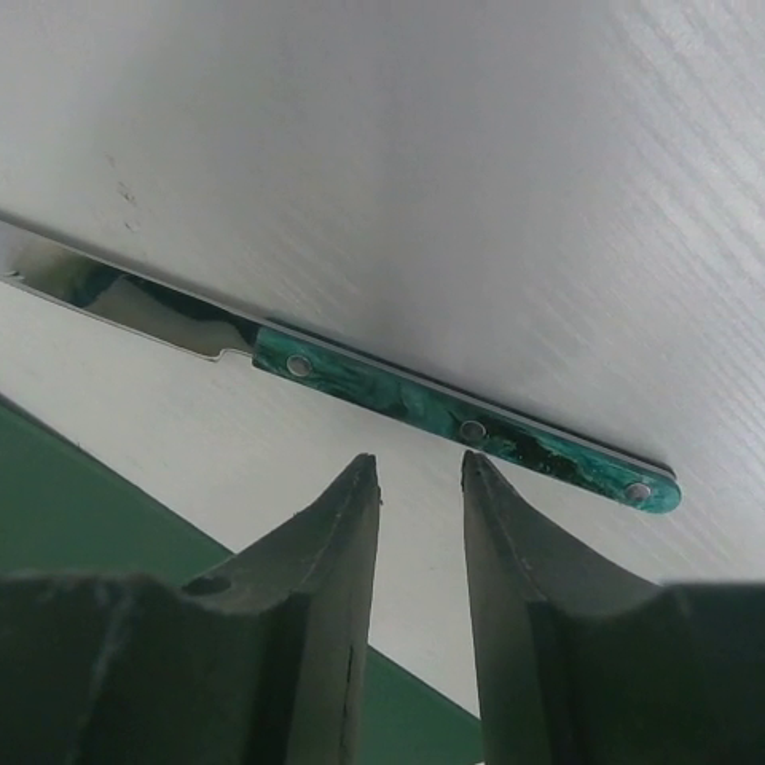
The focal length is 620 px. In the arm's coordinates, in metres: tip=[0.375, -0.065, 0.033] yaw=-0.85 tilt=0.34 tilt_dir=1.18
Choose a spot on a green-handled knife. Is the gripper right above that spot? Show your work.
Green-handled knife: at (32, 262)
Going straight down, the gripper lands at: (430, 425)
Error right in the picture: about -0.100 m
Error up in the picture: about 0.040 m
Picture right, in the arm's axes = (cos(yaw), sin(yaw)) = (cos(-0.85), sin(-0.85)) = (0.660, -0.751)
Picture up, in the arm's axes = (-sin(yaw), cos(yaw)) = (0.751, 0.660)
Move = error right * picture right + error up * picture up = -0.100 * (0.660, -0.751) + 0.040 * (0.751, 0.660) = (-0.036, 0.102) m
New position = tip + move = (0.375, -0.065) + (-0.036, 0.102) = (0.339, 0.037) m
Distance to move = sqrt((-0.036)^2 + 0.102^2) = 0.108 m
Lined up (within 0.02 m)? 0.108 >= 0.02, so no
